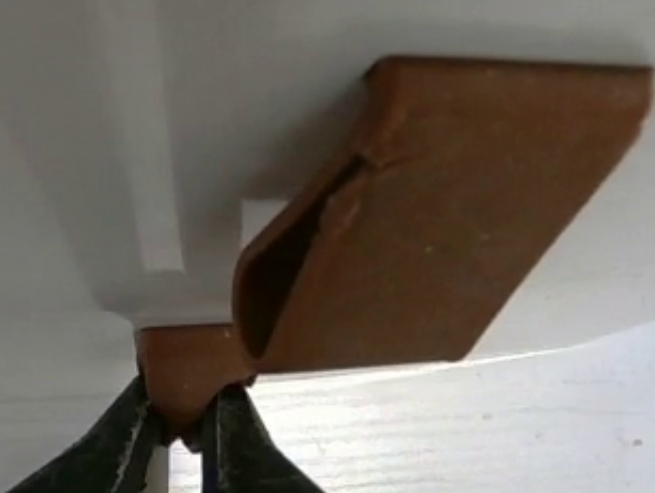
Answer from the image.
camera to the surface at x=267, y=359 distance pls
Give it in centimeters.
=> 7.9 centimeters.
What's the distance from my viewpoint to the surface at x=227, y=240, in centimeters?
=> The camera is 8.7 centimeters from the surface at x=227, y=240.
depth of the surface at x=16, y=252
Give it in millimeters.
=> It's 86 millimeters away.
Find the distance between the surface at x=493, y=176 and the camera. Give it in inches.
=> I'd say 2.5 inches.
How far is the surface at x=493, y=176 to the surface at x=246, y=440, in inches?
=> 2.2 inches
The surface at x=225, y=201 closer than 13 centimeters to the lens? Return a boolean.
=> True
